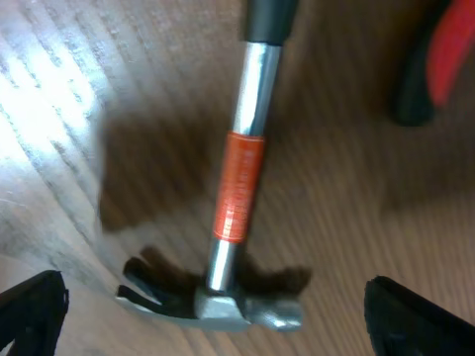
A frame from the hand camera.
Which way and how far, horizontally and vertically, to line the fingers up with the handle at (267, 19)?
0.5 in to the right and 2.9 in up, roughly.

what depth is the handle at (267, 19) at
The camera is 3.2 in from the handle at (267, 19).

Estimate how much forward motion is left before the fingertips draw even with the hammer.
0.4 in along the approach axis.

